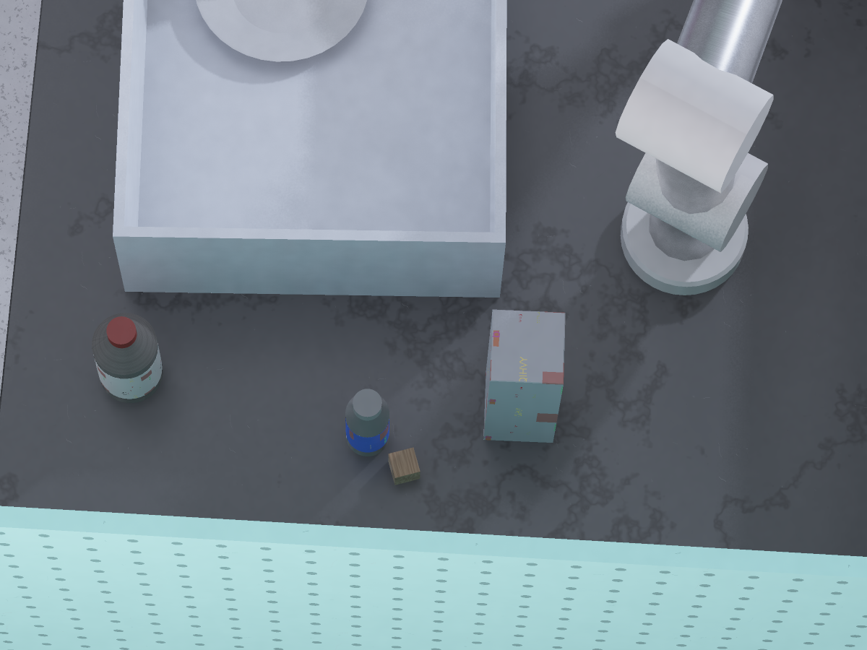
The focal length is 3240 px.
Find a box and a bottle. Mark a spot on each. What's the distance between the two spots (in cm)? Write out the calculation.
Box: pixel (524, 375), depth ≈ 321.5 cm
Bottle: pixel (367, 423), depth ≈ 330.9 cm
Difference across the image ≈ 16.5 cm
Depth difference = 330.9 − 321.5 = 9.4 cm
Distance = √(difference across the image² + depth difference²) = √(16.5² + 9.4²) = 19.0 cm
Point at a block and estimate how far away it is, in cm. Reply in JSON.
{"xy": [404, 466], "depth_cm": 336.7}
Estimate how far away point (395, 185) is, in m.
3.494
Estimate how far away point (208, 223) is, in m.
3.476
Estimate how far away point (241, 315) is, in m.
3.446
